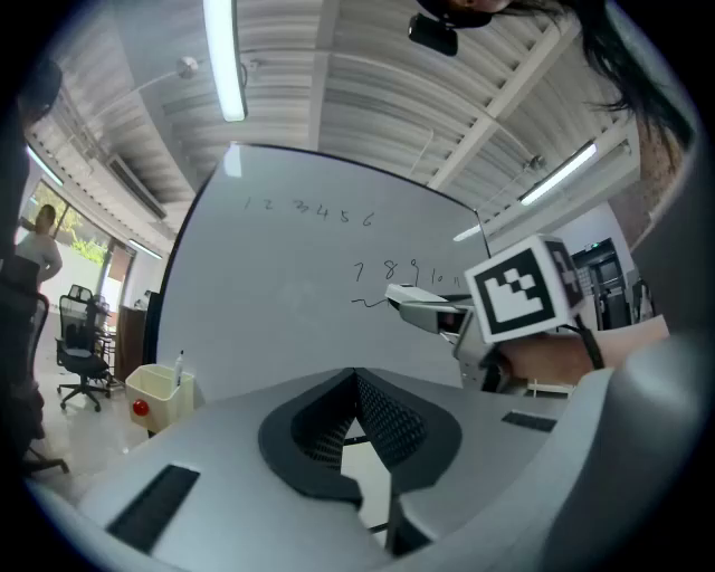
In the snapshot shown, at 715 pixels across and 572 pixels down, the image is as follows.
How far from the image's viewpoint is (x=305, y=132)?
4.231 feet

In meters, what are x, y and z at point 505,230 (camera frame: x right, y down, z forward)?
(3.119, -1.114, 2.762)

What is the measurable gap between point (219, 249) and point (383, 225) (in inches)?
18.49

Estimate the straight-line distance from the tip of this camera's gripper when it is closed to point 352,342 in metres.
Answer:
0.293

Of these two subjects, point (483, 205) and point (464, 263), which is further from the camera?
point (483, 205)

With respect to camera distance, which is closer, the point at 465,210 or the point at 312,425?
the point at 312,425

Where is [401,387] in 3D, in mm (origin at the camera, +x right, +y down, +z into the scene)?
(24, 54, 78)

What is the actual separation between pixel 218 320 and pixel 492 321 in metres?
0.452

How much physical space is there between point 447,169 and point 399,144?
2.246ft

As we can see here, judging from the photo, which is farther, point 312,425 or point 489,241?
point 489,241

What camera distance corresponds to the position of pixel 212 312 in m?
0.304

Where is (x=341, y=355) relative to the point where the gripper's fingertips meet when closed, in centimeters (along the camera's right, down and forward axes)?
(-4.3, 11.4, 26.2)

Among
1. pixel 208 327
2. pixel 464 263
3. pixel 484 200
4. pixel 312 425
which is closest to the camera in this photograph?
pixel 312 425

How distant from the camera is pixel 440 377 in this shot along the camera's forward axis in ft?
1.444

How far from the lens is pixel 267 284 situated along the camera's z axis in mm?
361

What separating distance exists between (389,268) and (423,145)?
1911 millimetres

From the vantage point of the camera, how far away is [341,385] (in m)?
0.086

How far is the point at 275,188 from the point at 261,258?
231 mm

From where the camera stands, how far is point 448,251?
59.6 cm

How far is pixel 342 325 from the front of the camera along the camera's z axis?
39.2cm

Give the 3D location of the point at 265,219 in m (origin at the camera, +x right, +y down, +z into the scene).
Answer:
(-0.241, -0.170, 0.398)

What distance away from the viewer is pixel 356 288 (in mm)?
430

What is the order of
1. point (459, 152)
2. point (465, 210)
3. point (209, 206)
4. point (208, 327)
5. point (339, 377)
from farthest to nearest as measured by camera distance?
point (459, 152) > point (465, 210) > point (209, 206) > point (208, 327) > point (339, 377)

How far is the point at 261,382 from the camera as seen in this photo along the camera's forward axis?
0.988 feet

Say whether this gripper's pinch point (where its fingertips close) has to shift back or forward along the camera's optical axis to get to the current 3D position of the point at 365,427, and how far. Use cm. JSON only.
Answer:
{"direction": "back", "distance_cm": 2.5}

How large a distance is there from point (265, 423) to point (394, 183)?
740 mm

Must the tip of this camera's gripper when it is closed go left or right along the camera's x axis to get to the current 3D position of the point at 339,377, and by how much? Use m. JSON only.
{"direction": "left", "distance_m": 0.018}
